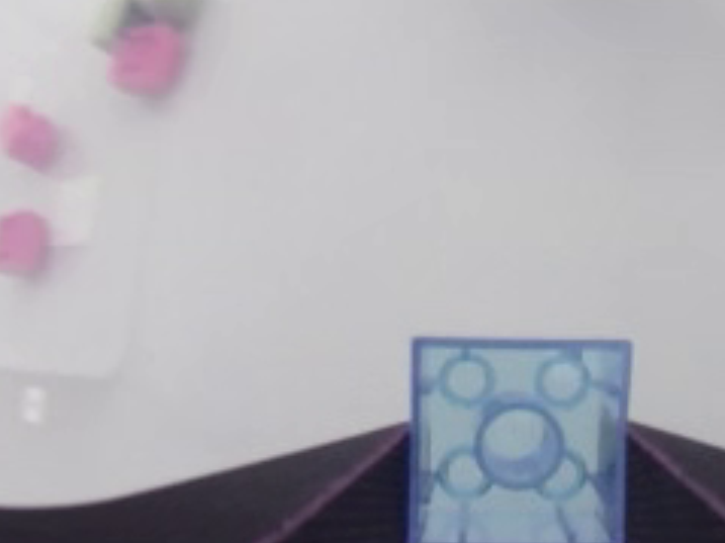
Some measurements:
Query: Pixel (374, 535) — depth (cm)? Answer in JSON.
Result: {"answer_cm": 8.1}
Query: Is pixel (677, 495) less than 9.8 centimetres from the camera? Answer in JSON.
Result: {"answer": true}
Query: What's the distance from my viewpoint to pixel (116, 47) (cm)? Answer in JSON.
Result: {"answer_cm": 31.3}
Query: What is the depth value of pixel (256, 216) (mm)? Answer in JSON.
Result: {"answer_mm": 307}
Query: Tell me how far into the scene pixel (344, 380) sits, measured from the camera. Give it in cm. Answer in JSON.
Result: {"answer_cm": 26.5}
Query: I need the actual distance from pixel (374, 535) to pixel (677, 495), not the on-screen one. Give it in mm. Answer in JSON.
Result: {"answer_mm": 37}
